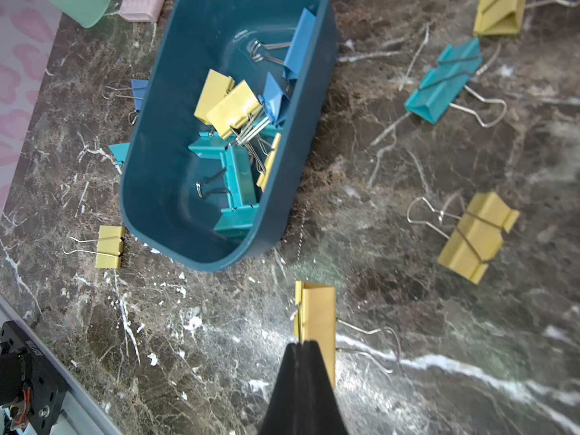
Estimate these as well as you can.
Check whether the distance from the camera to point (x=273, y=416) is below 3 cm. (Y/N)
N
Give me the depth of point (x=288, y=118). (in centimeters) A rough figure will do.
16 cm
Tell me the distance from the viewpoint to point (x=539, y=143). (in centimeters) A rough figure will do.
16 cm
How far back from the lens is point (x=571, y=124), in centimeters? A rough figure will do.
15 cm
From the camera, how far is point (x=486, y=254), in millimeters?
153 mm
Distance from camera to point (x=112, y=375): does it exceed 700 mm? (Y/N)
N
